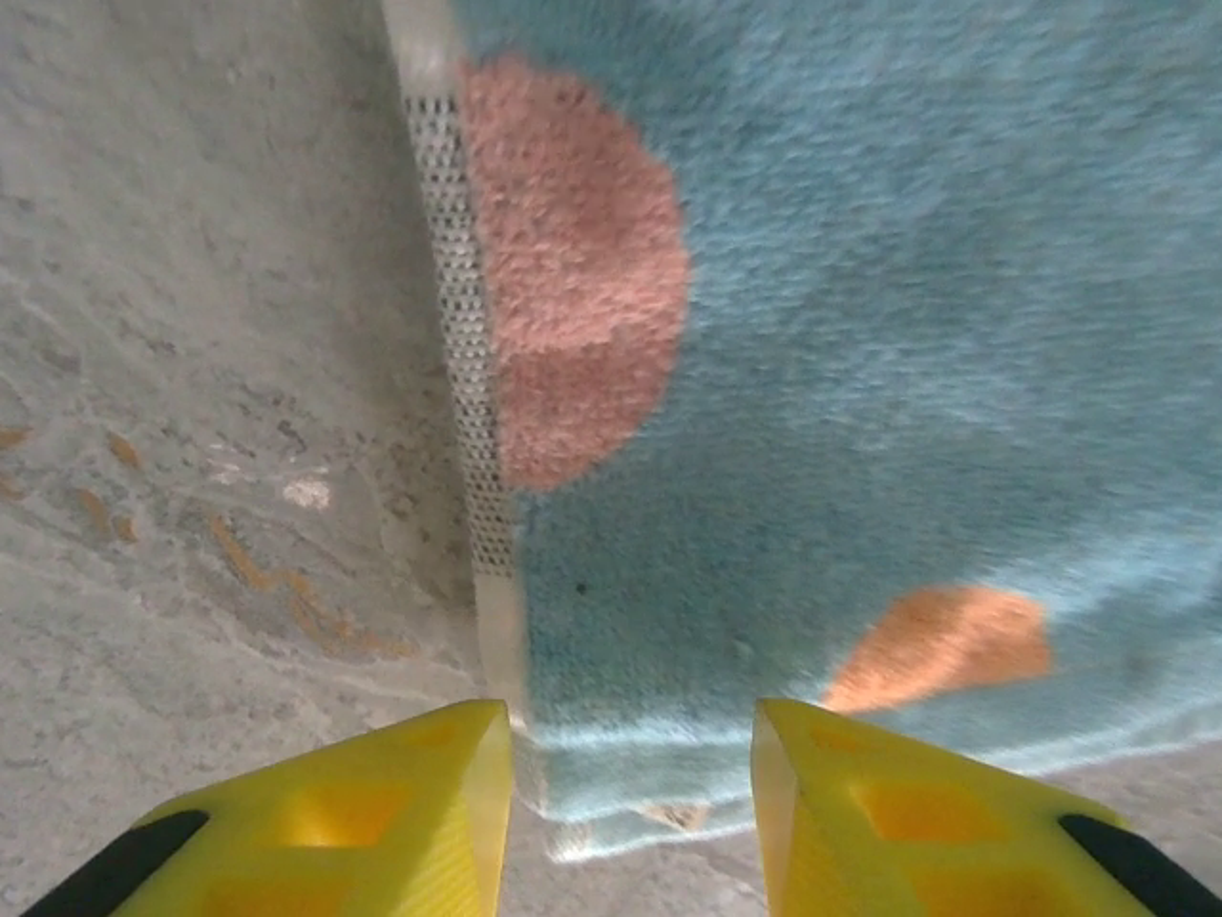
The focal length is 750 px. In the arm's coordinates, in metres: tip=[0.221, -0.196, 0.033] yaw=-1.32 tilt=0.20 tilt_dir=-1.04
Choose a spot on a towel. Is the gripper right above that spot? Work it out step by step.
Towel: at (833, 300)
Going straight down, the gripper lands at: (611, 671)
Gap right in the picture ≈ 0.028 m
Gap up in the picture ≈ 0.051 m
Picture right, in the arm's axes = (cos(yaw), sin(yaw)) = (cos(-1.32), sin(-1.32)) = (0.248, -0.969)
Picture up, in the arm's axes = (-sin(yaw), cos(yaw)) = (0.969, 0.248)
Move = gap right * picture right + gap up * picture up = 0.028 * (0.248, -0.969) + 0.051 * (0.969, 0.248) = (0.056, -0.014) m
Goal = tip + move = (0.221, -0.196) + (0.056, -0.014) = (0.277, -0.210) m
Distance to move = sqrt(0.056^2 + (-0.014)^2) = 0.058 m
Lined up (within 0.02 m)? 0.058 >= 0.02, so no
